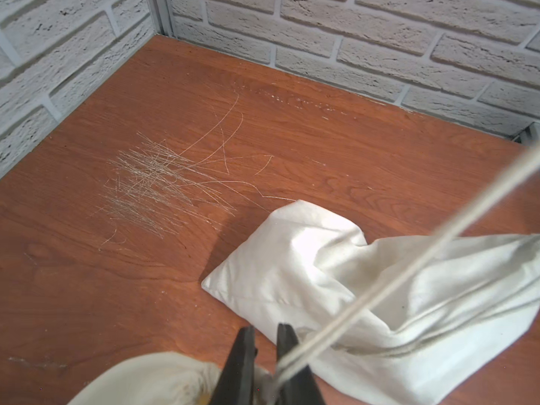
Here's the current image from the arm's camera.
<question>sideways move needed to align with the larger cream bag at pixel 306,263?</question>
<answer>That's 3.2 cm to the right.</answer>
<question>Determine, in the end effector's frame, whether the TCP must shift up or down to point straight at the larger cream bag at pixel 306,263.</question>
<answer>You'd move down.</answer>
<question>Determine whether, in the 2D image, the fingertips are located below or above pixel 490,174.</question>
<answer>In the 2D image, the fingertips are below pixel 490,174.</answer>
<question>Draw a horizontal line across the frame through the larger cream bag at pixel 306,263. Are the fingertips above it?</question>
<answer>No.</answer>
